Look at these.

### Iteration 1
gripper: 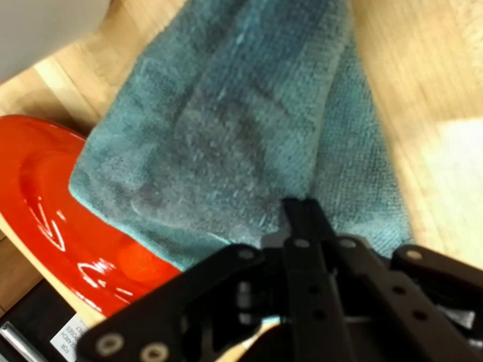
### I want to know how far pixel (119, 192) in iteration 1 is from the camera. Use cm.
18.3 centimetres

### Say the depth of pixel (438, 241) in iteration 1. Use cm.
19.3 centimetres


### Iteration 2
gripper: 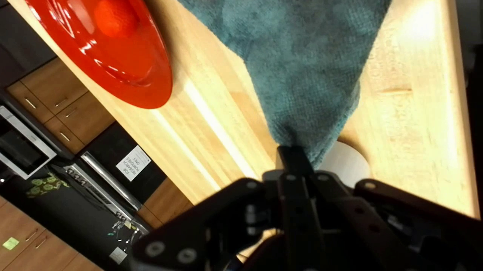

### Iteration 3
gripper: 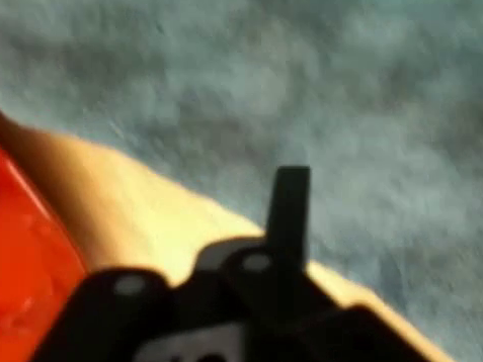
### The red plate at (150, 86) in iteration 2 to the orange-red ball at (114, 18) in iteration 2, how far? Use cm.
11.2 centimetres

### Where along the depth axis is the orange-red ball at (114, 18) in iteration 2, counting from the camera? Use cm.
28.2 centimetres

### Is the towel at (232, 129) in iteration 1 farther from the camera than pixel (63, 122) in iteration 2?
no

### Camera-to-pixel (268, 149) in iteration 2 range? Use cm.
37.1 centimetres

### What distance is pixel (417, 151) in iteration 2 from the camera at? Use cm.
24.7 centimetres

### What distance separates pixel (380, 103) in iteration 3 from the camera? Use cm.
17.6 centimetres

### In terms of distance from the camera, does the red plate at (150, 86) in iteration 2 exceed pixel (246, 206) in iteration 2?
yes

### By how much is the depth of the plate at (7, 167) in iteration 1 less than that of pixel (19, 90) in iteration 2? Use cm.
172.8 centimetres

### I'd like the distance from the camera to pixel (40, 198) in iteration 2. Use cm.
254.1 centimetres

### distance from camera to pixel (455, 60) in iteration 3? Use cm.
16.1 centimetres

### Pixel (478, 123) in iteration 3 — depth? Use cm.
16.8 centimetres

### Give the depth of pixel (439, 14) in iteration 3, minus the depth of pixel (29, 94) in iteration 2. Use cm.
-195.0 centimetres

